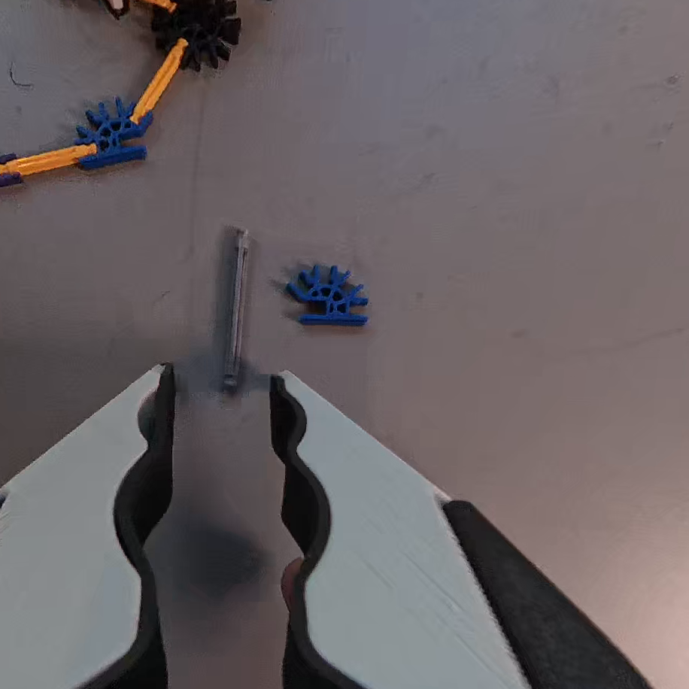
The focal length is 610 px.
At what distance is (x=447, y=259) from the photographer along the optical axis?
0.574ft

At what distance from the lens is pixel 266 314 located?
0.160 m

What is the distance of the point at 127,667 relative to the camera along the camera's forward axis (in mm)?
61

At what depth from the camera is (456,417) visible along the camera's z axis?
0.167 metres

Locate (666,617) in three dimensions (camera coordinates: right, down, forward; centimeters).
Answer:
(8.3, 7.4, 17.0)

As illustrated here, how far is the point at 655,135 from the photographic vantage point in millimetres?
196

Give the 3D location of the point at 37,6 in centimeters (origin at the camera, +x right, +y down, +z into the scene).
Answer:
(-8.1, -8.7, 16.1)

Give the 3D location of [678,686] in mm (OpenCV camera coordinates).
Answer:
(86, 91, 166)

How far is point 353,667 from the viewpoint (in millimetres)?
66

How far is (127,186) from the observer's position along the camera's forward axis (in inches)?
6.21

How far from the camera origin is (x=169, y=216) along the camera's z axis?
0.159 meters

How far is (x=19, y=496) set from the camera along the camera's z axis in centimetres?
8.5
